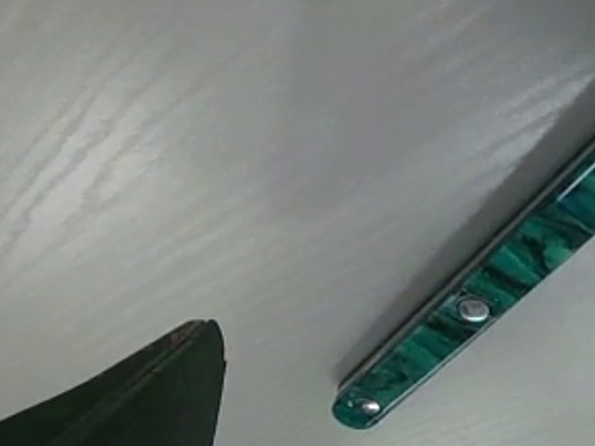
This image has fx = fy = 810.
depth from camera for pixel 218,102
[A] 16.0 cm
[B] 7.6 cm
A
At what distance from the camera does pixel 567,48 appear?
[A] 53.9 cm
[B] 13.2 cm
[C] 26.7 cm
B
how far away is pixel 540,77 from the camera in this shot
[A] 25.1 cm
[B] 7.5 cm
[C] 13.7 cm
C
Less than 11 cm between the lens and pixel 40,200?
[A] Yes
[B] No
B
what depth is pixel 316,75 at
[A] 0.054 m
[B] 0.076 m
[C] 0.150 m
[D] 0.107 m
C
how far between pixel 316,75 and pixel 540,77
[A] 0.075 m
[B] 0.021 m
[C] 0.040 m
C
